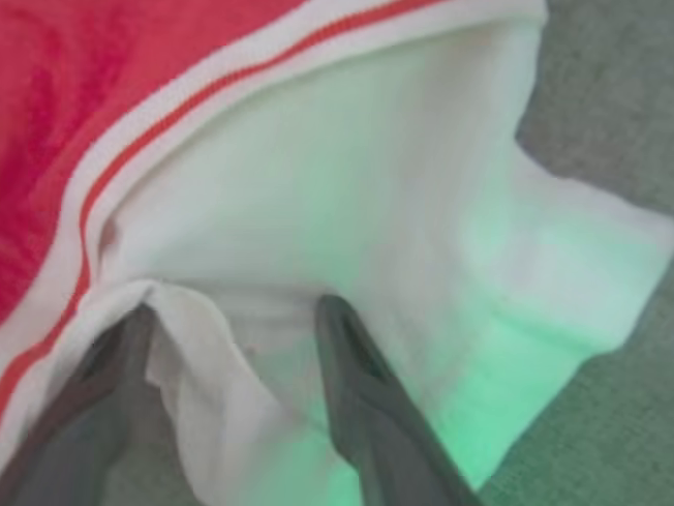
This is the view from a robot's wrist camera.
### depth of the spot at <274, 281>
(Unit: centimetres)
11.5 cm

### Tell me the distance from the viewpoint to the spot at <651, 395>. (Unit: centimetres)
11.5 cm

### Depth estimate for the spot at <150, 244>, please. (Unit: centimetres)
10.7 cm

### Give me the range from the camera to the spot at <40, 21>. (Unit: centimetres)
11.0 cm

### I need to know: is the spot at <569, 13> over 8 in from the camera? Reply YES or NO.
NO

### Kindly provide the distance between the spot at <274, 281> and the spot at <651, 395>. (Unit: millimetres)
79 mm

